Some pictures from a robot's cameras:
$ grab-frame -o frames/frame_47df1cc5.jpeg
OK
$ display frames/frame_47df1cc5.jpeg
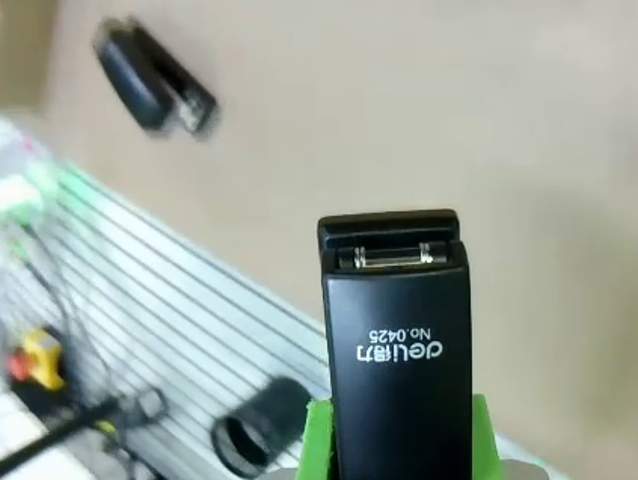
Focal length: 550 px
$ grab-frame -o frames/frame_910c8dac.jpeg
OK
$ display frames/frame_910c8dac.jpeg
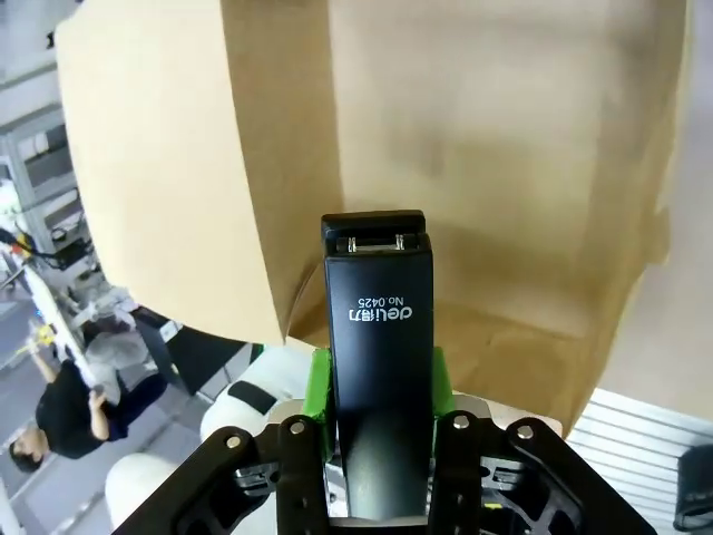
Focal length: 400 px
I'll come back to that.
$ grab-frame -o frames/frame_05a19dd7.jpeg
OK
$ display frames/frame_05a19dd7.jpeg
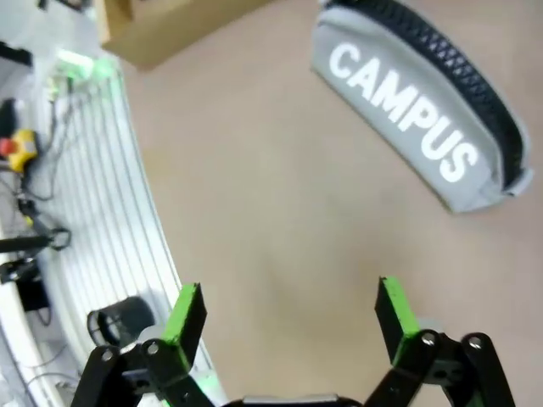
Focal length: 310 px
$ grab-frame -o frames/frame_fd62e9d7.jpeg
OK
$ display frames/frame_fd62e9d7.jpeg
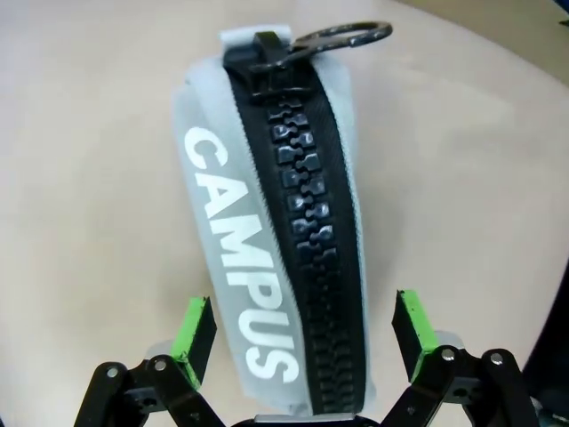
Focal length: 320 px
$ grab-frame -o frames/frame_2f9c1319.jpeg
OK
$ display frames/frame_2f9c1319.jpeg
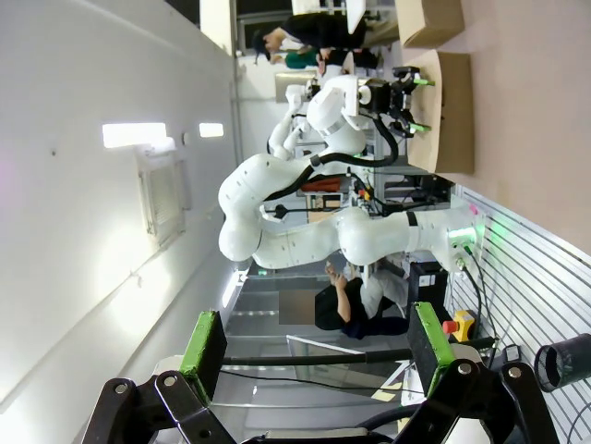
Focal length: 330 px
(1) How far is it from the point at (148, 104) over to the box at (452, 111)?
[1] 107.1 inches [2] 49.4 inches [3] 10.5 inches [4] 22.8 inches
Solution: [1]
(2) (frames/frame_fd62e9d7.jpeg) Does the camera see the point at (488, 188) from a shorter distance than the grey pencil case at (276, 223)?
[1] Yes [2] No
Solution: [2]
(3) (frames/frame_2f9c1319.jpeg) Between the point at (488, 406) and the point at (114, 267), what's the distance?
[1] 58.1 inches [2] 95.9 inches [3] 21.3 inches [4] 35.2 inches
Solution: [2]
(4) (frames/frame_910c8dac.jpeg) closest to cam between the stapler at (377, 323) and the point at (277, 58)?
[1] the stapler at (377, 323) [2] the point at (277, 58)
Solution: [1]
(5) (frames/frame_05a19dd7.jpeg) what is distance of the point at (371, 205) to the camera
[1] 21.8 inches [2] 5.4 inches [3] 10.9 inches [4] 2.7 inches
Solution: [3]
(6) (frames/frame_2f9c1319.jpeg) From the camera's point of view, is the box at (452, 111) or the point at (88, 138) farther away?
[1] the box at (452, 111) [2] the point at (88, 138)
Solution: [2]
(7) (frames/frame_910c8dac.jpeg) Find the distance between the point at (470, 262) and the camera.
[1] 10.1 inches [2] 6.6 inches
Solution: [1]
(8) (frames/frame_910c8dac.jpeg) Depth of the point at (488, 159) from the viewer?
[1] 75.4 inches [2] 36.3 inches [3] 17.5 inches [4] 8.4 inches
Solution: [4]
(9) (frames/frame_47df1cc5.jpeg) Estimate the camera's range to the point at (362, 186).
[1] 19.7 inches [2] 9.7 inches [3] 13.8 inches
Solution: [3]
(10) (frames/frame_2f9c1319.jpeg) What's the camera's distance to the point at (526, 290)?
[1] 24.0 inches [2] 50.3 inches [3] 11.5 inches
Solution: [1]
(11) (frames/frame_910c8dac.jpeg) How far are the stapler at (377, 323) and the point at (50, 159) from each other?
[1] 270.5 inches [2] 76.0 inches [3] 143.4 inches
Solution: [2]
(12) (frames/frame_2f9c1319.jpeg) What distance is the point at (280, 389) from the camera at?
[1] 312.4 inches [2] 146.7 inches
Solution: [2]
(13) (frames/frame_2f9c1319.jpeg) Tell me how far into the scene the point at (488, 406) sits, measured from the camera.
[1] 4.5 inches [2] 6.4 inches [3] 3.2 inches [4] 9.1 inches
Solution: [3]
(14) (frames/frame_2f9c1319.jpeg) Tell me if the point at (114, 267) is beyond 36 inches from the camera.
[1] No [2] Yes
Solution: [2]
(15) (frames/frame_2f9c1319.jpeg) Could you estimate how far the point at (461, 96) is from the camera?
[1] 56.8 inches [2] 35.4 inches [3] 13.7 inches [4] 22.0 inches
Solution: [4]
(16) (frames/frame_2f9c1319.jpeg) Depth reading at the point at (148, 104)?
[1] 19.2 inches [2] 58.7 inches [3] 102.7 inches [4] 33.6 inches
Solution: [3]
